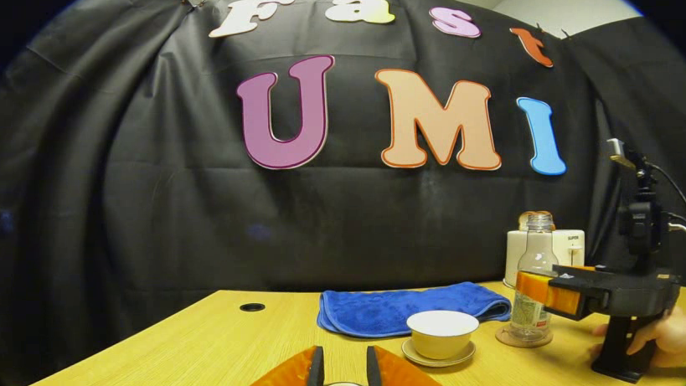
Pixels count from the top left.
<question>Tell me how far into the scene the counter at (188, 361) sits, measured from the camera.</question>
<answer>That's 213 mm.</answer>
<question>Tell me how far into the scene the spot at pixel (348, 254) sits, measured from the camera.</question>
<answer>That's 605 mm.</answer>
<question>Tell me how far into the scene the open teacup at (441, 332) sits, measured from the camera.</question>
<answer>That's 225 mm.</answer>
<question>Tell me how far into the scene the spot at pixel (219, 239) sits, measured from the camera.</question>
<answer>That's 598 mm.</answer>
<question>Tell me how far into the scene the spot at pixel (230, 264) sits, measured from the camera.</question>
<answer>That's 594 mm.</answer>
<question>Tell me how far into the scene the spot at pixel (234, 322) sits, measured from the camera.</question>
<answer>That's 369 mm.</answer>
